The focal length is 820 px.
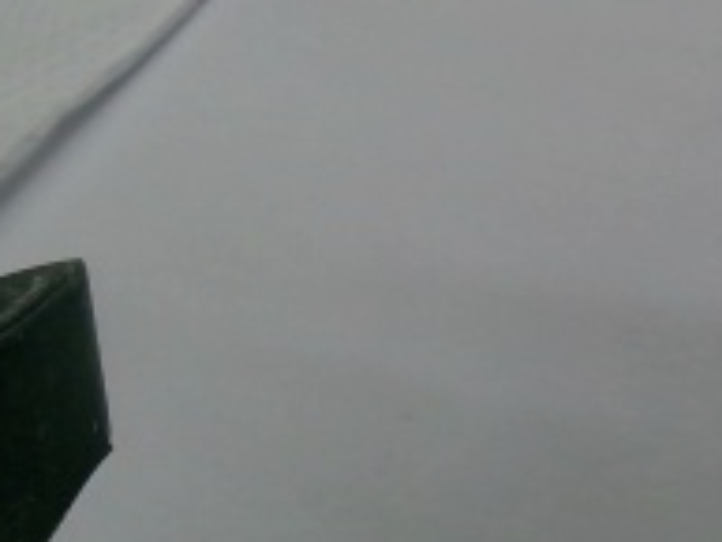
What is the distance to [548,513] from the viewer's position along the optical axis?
5.59 inches

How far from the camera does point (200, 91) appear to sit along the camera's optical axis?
0.817 ft

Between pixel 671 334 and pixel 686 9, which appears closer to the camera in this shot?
pixel 671 334

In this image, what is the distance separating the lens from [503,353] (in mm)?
167

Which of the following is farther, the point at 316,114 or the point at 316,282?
the point at 316,114

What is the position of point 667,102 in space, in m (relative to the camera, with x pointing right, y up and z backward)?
(0.084, 0.046, -0.213)

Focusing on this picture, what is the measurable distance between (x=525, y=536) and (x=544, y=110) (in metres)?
0.121

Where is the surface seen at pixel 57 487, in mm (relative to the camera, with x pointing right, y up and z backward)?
(-29, -21, -84)

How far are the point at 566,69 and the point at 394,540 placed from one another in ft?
0.479

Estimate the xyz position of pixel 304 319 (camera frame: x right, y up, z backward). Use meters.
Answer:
(-0.012, -0.011, -0.182)

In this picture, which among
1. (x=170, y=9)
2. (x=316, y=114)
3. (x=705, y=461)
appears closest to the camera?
(x=705, y=461)

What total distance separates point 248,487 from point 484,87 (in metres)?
0.130

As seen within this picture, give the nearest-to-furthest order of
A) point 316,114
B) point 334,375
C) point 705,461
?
1. point 705,461
2. point 334,375
3. point 316,114

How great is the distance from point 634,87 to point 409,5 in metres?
0.083

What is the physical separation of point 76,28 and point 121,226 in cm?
10.6

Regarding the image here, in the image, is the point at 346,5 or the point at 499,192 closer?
the point at 499,192

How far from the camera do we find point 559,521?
14.1 cm

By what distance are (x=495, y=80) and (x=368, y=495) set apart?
13.0 cm

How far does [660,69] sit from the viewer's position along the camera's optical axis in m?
0.223

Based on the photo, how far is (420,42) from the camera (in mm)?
249

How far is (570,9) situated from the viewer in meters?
0.250

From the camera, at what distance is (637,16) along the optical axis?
241 millimetres

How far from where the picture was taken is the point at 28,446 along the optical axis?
0.263 ft
